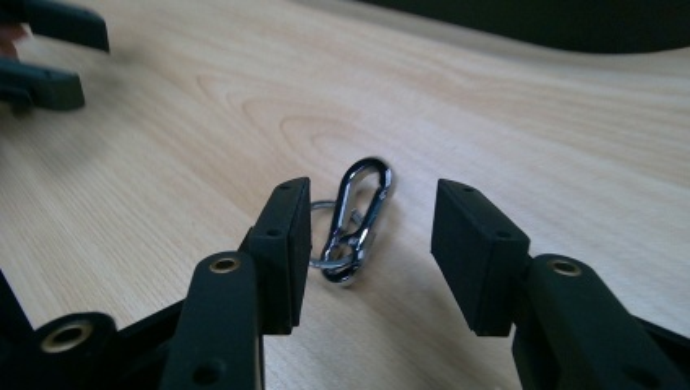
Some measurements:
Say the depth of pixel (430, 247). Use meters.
~0.123 m
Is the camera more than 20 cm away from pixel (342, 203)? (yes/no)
No
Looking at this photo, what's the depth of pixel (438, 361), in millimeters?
~107 mm
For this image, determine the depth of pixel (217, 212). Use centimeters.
~15.7 cm
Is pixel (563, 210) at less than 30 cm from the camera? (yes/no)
Yes
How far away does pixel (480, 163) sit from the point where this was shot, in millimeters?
~138 mm
